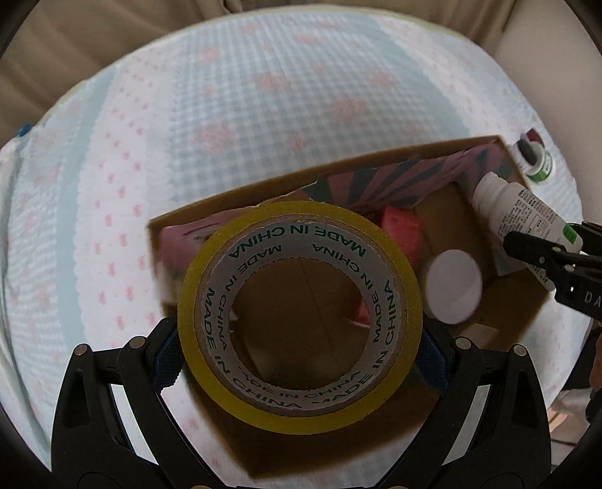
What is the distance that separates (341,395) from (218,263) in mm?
68

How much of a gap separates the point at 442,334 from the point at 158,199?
25.7cm

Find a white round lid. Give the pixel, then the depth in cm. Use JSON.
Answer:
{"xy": [453, 287], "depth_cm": 16.5}

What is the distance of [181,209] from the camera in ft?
0.369

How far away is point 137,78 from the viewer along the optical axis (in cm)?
26.3

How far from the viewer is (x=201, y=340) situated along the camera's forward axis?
0.073 metres

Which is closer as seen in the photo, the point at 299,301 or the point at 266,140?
the point at 299,301

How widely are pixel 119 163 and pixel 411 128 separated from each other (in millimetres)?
375

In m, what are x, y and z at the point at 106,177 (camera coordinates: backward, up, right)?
(-0.211, 0.071, -0.248)

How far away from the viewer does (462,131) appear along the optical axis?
26.0cm

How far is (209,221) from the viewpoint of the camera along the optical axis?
12.5cm

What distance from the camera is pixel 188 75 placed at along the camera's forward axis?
0.262m

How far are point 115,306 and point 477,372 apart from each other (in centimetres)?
28.2

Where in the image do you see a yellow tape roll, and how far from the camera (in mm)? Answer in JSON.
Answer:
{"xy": [298, 301], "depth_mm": 191}

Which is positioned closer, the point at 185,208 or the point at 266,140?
the point at 185,208

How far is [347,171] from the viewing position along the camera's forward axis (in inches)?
5.13

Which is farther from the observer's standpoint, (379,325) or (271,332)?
(271,332)

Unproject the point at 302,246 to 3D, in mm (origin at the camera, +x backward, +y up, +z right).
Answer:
(-102, -6, 0)

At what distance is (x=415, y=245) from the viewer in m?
0.175
